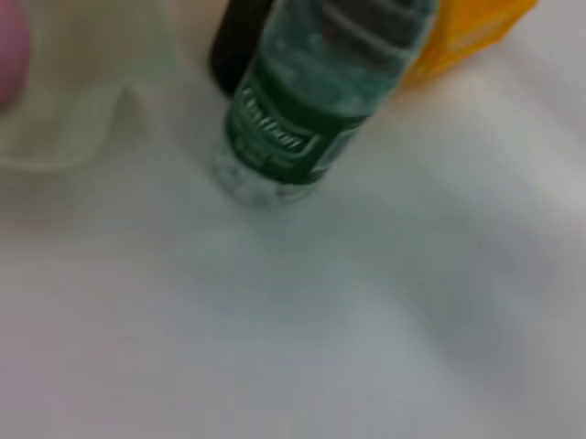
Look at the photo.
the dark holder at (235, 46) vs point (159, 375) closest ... point (159, 375)
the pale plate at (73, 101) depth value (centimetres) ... 26.6
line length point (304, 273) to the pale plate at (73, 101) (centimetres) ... 13.9
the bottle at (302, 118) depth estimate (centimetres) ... 23.2
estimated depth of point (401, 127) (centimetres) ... 37.8
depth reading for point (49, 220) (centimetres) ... 24.1
